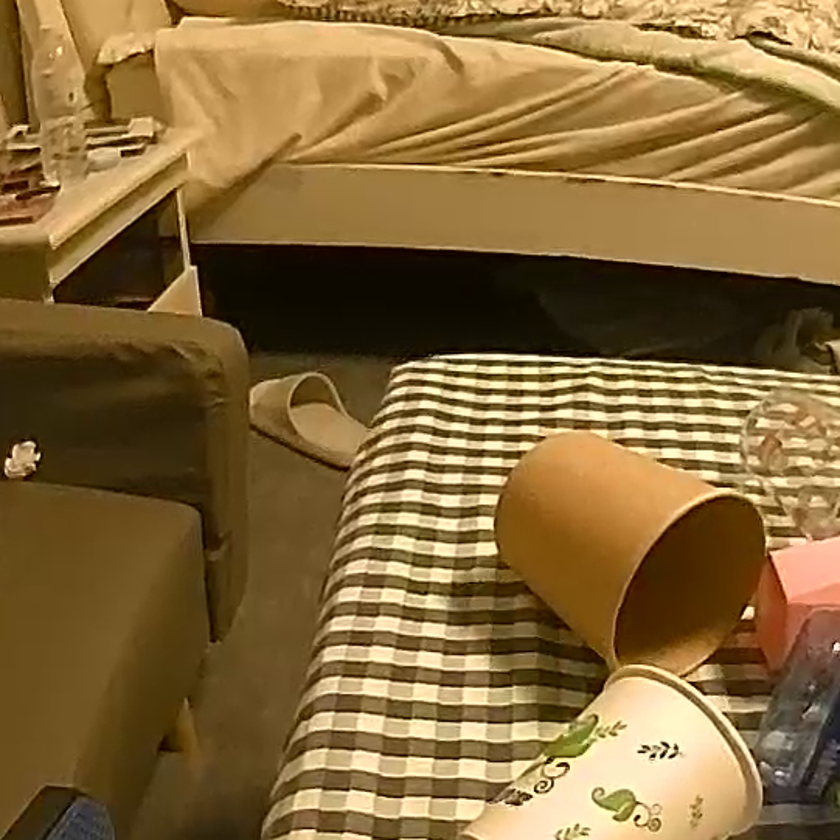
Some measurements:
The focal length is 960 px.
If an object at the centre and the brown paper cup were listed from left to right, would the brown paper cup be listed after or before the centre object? after
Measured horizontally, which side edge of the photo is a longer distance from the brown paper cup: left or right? left
